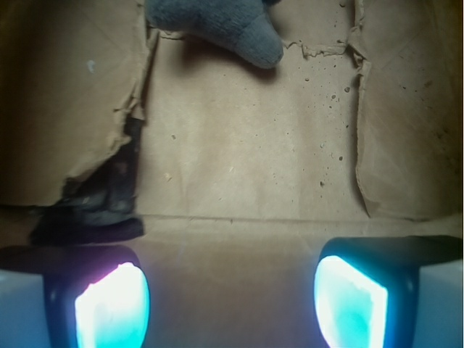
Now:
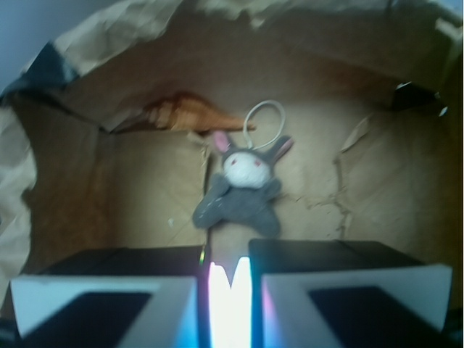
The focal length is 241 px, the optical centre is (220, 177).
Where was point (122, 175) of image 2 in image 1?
[33, 13]
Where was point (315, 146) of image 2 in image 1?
out of view
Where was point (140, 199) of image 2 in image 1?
[50, 38]
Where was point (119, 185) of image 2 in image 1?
[27, 24]
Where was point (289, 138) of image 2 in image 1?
out of view
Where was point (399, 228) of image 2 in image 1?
[430, 93]
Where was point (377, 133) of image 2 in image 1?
out of view
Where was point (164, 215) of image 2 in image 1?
[81, 57]
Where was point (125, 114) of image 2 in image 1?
out of view
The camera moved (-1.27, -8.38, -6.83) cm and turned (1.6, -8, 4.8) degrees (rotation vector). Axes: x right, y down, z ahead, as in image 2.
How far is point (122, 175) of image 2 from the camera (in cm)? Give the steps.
Same point in image 1: (33, 13)
Lens distortion: too large to triangulate
Depth by eye ≈ 21.1 cm
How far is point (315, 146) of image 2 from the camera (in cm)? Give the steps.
Same point in image 1: out of view, so can't triangulate
Depth by eye ≈ 18.7 cm
